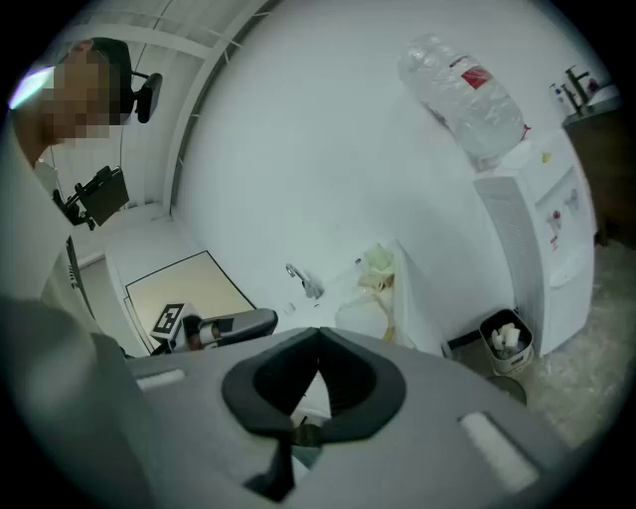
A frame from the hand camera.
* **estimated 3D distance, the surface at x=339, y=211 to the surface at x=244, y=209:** 26.4 inches.
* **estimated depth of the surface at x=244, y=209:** 37.2 inches.
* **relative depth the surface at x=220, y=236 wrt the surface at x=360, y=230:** 21.5 inches.
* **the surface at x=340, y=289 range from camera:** 28.5 inches.
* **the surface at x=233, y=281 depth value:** 53.8 inches.
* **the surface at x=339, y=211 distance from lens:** 26.4 inches.
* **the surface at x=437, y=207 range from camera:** 19.1 inches.
